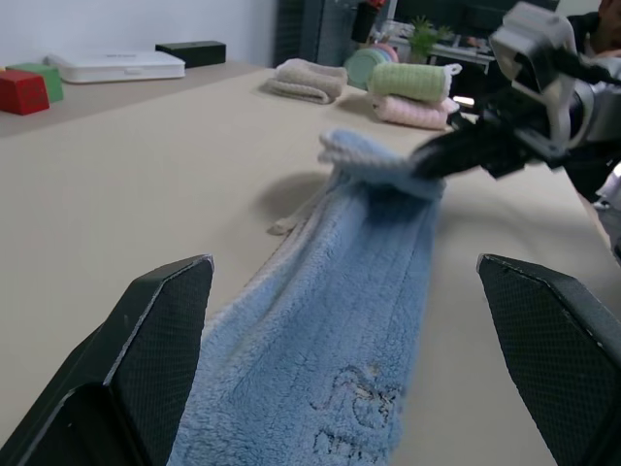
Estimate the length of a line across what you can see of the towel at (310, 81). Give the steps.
Actual size ~ 12.0 cm
Opposite edges: (275, 74), (342, 88)
Size in the image = sqrt((342 - 275)**2 + (88 - 74)**2) = 68 px
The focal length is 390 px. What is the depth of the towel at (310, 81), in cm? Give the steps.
Distance = focal length * actual size / size in the image = 390 * 12.0 / 68 = 68.8 cm
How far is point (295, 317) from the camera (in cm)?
20.5
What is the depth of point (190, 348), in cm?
8.4
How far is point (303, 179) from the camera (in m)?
0.374
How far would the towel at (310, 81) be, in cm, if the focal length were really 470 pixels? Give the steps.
Distance = focal length * actual size / size in the image = 470 * 12.0 / 68 = 82.9 cm
